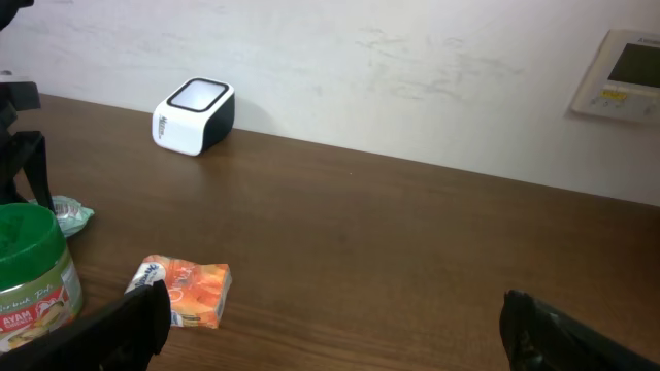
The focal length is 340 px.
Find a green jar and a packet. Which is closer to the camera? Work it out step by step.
Green jar: pixel (39, 283), depth ~ 21.5 cm
Packet: pixel (198, 282), depth ~ 27.5 cm
Depths: 21.5 < 27.5
Answer: green jar
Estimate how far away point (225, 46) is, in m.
0.572
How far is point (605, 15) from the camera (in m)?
0.483
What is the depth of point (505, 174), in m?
0.618
